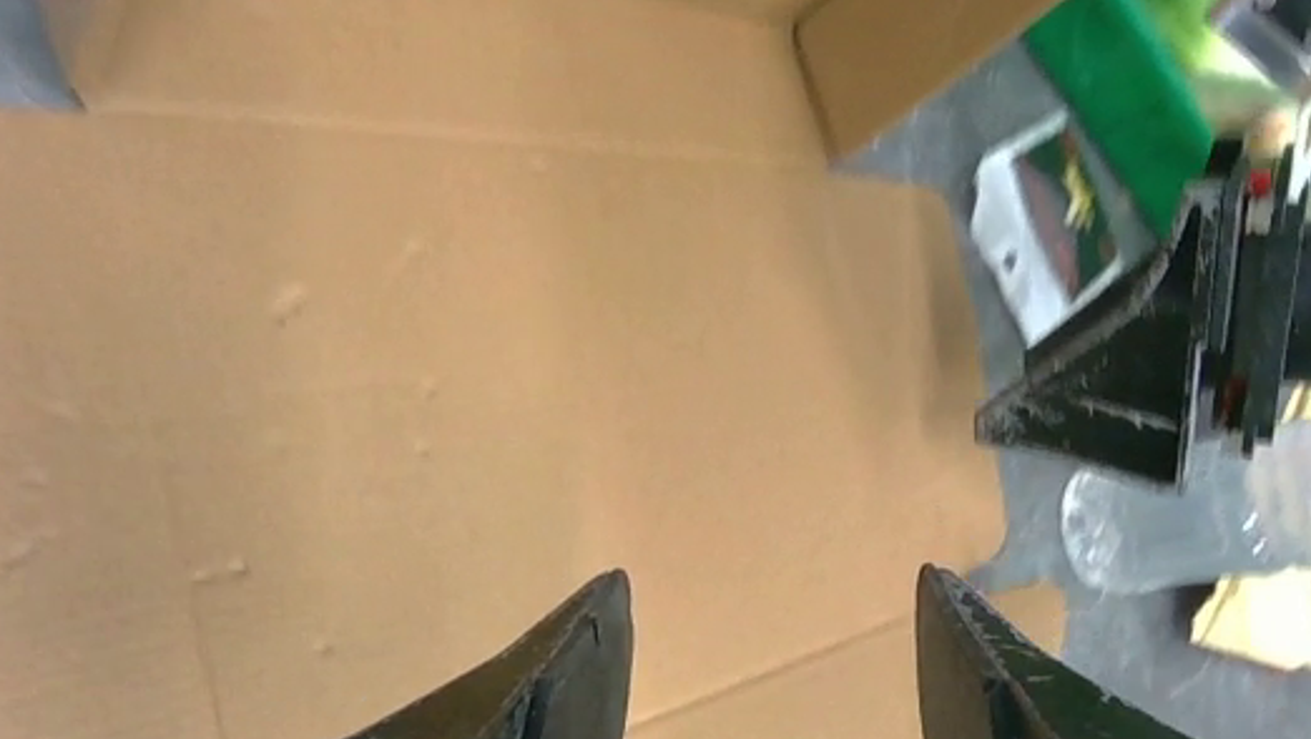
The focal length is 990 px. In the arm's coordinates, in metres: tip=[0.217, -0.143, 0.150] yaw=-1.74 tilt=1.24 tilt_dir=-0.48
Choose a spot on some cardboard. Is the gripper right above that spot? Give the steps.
Cardboard: pixel (435, 285)
Where the gripper would land: (400, 642)
Gap right in the image ~ -0.001 m
Gap up in the image ~ 0.098 m
Image right, in the arm's axes = (cos(yaw), sin(yaw)) = (cos(-1.74), sin(-1.74)) = (-0.168, -0.986)
Image up, in the arm's axes = (-sin(yaw), cos(yaw)) = (0.986, -0.168)
Move = gap right * image right + gap up * image up = -0.001 * (-0.168, -0.986) + 0.098 * (0.986, -0.168) = (0.097, -0.015) m
Target = tip + move = (0.217, -0.143) + (0.097, -0.015) = (0.314, -0.158) m
Length of the move = sqrt(0.097**2 + (-0.015)**2) = 0.098 m
Lined up (within 0.02 m)? 0.098 >= 0.02, so no
